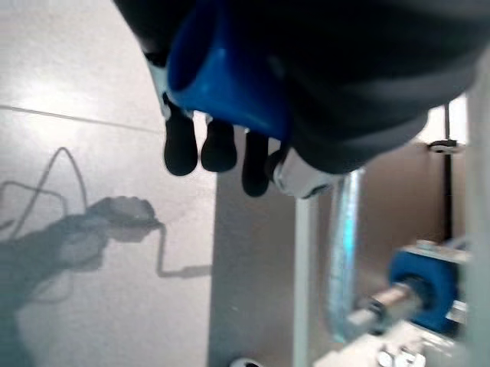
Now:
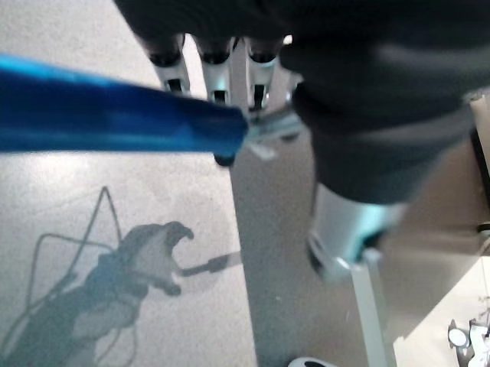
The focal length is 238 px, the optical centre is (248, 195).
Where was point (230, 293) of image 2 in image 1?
[196, 299]
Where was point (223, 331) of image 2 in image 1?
[184, 329]
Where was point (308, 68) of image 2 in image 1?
on the gripper
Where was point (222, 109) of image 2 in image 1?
moved
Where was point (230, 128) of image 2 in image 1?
moved
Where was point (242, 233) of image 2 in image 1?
[216, 251]
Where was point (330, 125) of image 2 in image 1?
on the gripper
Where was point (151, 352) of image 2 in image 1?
[123, 338]
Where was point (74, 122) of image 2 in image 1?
moved
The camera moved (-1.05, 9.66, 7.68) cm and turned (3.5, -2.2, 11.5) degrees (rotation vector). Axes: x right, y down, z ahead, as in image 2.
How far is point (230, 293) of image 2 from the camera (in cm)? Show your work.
Same point in image 1: (196, 299)
Lens distortion: small
Corrected for the turn = (196, 299) rotated by (-3.5, 2.2, -11.5) degrees = (228, 324)
Shift in y = 324 - 293 = 31 px
Pixels from centre = 324 - 195 = 129 px
Depth = (focal length * move down - pixels from centre * move ahead) / shift = (238 * 9.66 - 129 * 7.68) / 31 = (2299.08 - 990.72) / 31 = 1308.36 / 31 = 42.2 cm
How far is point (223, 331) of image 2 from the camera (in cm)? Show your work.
Same point in image 1: (184, 329)
Lens distortion: small
Corrected for the turn = (184, 329) rotated by (-3.5, 2.2, -11.5) degrees = (222, 357)
Shift in y = 357 - 331 = 26 px
Pixels from centre = 357 - 195 = 162 px
Depth = (focal length * move down - pixels from centre * move ahead) / shift = (238 * 9.66 - 162 * 7.68) / 26 = (2299.08 - 1244.16) / 26 = 1054.92 / 26 = 40.6 cm
